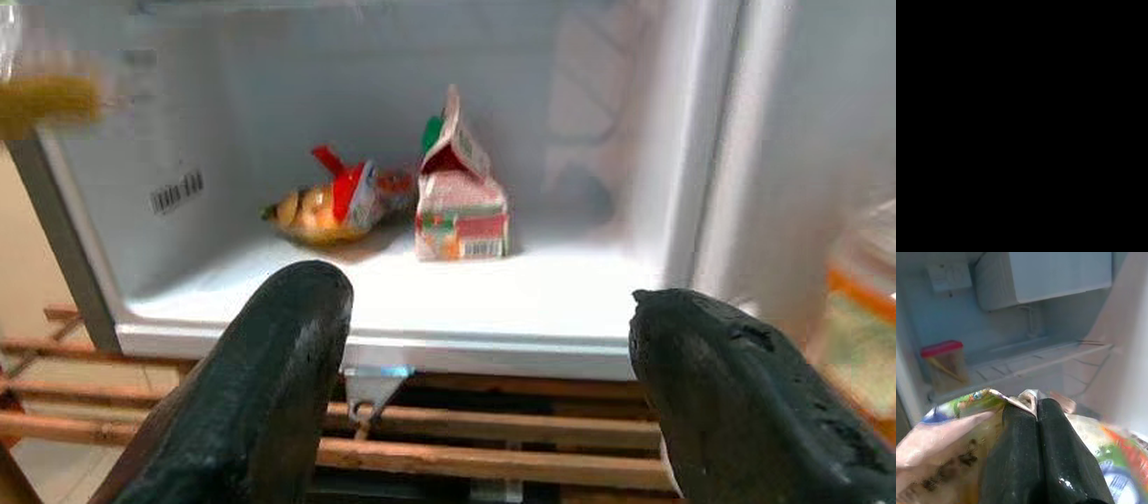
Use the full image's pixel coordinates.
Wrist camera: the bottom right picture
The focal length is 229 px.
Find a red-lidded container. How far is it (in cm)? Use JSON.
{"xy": [944, 363], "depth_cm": 35.9}
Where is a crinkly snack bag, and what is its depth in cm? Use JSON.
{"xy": [946, 436], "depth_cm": 8.8}
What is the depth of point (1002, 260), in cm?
36.9
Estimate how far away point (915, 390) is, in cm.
25.0
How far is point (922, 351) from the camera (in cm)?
34.6
